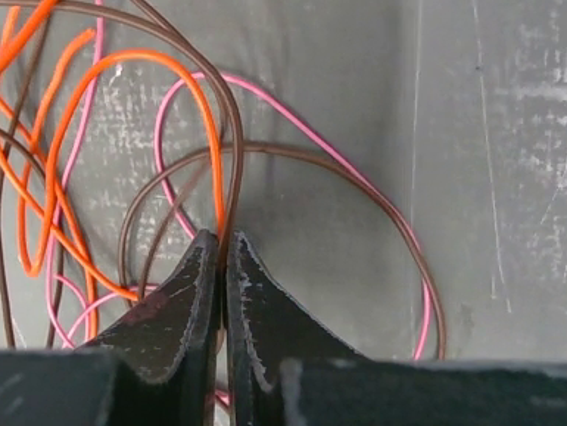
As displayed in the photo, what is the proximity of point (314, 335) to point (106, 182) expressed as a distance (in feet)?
0.301

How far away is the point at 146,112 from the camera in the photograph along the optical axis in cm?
14.4

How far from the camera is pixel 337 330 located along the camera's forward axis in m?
0.157

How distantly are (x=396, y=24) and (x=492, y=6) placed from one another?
0.063 feet

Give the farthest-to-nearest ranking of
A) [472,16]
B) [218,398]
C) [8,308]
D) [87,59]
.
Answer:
[8,308] → [87,59] → [472,16] → [218,398]

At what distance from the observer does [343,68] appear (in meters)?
0.129

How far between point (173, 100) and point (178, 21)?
20 millimetres

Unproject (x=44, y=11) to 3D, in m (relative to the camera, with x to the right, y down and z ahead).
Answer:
(-0.055, -0.046, 0.125)

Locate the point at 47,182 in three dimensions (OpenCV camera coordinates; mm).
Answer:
(-66, -9, 156)

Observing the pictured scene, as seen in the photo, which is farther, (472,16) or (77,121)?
(77,121)

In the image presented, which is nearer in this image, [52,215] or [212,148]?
[212,148]

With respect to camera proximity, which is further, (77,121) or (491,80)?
(77,121)

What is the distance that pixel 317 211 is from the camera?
144 millimetres

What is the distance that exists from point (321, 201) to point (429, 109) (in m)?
0.034

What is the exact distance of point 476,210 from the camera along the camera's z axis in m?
0.135

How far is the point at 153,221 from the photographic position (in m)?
0.157

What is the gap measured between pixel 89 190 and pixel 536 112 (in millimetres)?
114

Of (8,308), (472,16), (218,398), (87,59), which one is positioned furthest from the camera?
(8,308)

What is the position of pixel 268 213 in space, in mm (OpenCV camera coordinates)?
(-4, 0, 148)

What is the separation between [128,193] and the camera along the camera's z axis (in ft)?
0.510

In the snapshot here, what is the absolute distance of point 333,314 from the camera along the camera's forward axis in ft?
0.508

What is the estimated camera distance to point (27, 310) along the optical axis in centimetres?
18.2

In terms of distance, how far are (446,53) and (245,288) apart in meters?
0.066
